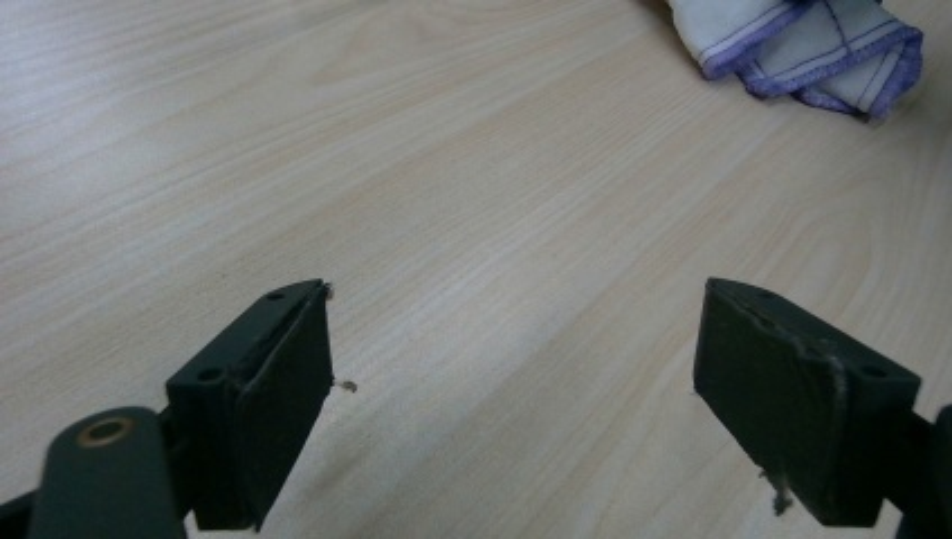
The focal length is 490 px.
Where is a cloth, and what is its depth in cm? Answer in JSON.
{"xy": [827, 50], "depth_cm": 22.6}
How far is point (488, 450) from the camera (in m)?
0.123
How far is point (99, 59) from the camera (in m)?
0.177
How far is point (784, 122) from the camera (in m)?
0.226
